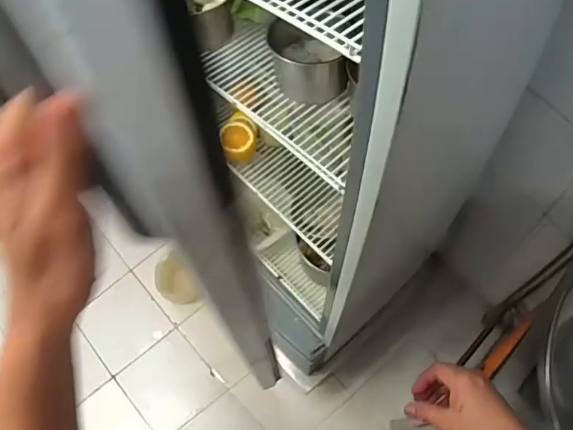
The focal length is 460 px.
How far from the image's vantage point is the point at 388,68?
30.8cm

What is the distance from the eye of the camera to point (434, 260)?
56.02 inches

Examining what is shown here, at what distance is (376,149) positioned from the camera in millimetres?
392

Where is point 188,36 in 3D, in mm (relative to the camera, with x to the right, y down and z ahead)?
(-36, -69, 165)

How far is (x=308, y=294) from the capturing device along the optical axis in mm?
1087

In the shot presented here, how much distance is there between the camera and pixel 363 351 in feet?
4.671

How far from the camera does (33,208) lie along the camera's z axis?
6.94 inches

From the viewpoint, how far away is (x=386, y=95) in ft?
1.087

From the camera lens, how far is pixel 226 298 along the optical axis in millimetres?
413

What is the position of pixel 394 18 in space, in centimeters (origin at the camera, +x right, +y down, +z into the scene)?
(7.2, -12.4, 26.9)

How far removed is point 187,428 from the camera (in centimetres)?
137.2
